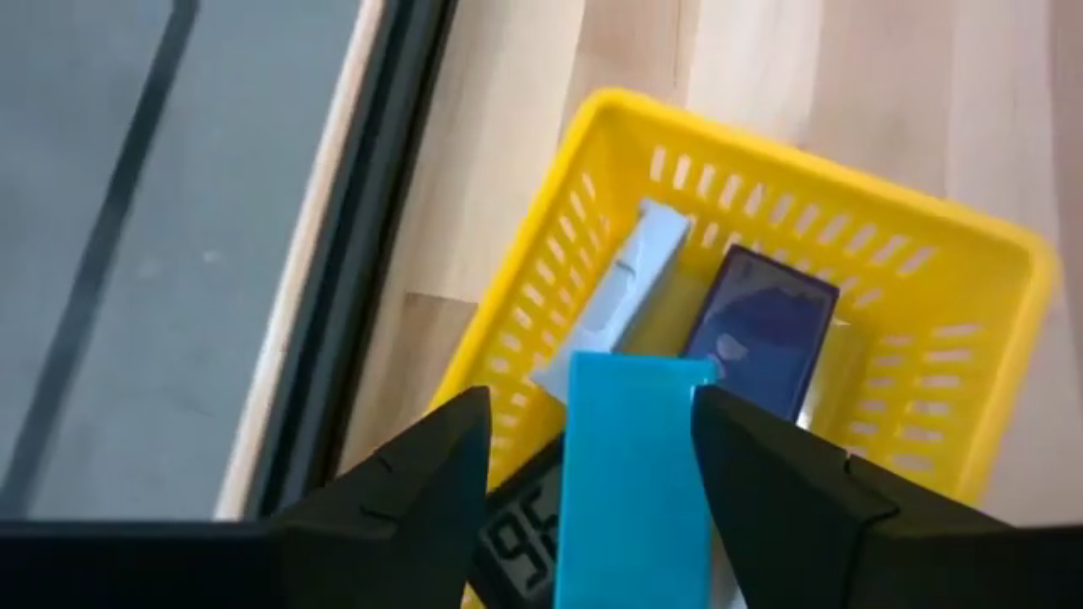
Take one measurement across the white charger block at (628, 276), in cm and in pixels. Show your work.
True span ≈ 6.2 cm
Edges: (553, 395), (672, 208)
Apparent span = √((672 − 553)² + (395 − 208)²) = 222 px
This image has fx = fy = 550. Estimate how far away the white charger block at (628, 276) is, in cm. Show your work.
Distance = focal length × true span / apparent span = 550 × 6.2 / 222 = 15.4 cm
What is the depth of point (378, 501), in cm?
6.2
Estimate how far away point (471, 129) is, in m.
0.20
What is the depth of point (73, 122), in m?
1.33
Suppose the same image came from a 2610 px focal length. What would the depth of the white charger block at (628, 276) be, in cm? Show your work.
Distance = focal length × true span / apparent span = 2610 × 6.2 / 222 = 72.9 cm
